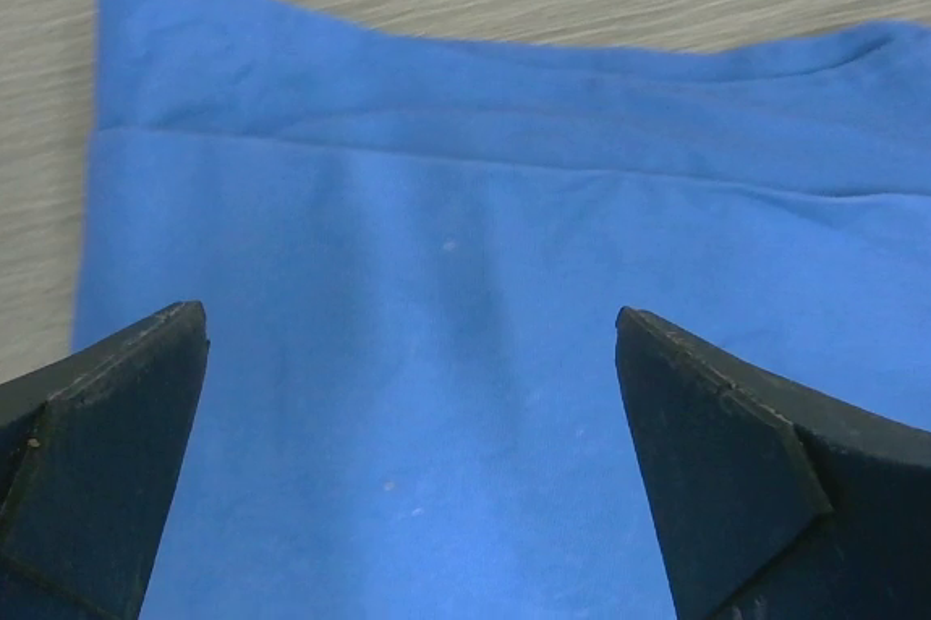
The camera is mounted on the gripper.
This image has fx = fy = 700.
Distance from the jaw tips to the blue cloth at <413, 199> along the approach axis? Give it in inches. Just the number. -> 3.4
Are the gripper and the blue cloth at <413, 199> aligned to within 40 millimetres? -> No
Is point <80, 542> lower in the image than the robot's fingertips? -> Yes
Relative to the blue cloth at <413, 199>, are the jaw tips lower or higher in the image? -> Lower
